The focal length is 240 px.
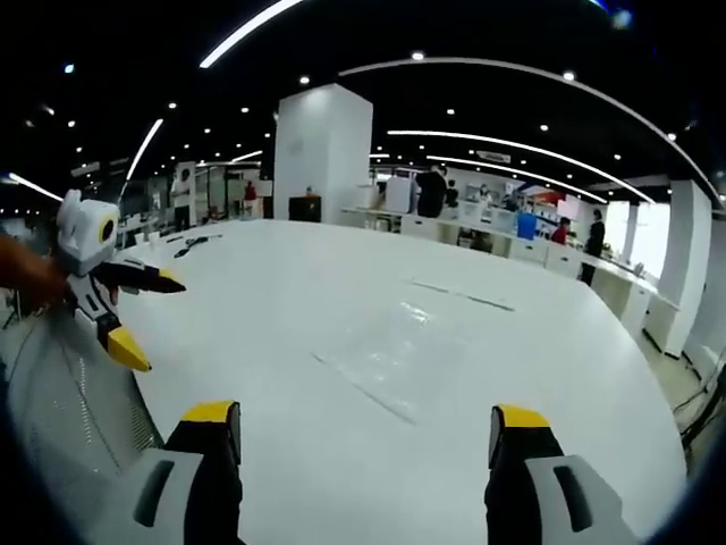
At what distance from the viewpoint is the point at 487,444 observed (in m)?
0.19

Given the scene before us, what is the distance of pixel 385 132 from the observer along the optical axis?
15.319 feet

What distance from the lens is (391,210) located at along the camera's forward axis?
2.60 meters

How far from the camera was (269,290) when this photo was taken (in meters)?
0.50

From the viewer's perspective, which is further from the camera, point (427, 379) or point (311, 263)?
point (311, 263)

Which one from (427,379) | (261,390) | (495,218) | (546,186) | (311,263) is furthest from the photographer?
(546,186)

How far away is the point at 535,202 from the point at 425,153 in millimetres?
3237

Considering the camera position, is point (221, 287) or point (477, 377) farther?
point (221, 287)

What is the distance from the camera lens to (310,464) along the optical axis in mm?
170

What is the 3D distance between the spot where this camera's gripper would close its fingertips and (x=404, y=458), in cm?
11.7

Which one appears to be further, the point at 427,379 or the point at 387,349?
the point at 387,349

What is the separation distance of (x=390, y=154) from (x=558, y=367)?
6516 millimetres

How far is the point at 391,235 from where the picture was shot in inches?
46.41

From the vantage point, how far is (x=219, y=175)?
15.526ft

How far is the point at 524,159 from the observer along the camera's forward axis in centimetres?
454.4

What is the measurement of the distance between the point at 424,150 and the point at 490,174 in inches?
75.65

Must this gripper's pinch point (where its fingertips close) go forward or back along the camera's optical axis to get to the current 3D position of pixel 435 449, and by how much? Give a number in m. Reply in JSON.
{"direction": "forward", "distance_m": 0.063}

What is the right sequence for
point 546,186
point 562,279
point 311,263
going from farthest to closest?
point 546,186
point 562,279
point 311,263

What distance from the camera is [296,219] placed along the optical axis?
286.8 centimetres

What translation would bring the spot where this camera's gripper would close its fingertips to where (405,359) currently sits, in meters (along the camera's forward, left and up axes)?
(0.193, -0.046, -0.039)

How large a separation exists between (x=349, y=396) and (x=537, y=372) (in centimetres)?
28.5

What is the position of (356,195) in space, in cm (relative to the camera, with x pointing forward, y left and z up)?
(288.5, 9.8, 122.9)

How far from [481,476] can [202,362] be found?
364 mm

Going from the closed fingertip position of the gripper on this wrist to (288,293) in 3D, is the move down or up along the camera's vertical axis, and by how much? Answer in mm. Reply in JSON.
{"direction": "up", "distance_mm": 52}

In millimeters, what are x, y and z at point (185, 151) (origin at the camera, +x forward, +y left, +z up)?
(3831, 4370, 3429)

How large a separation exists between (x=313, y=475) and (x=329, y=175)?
9.938 feet

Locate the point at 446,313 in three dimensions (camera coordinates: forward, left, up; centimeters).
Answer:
(45.2, -16.2, -4.4)
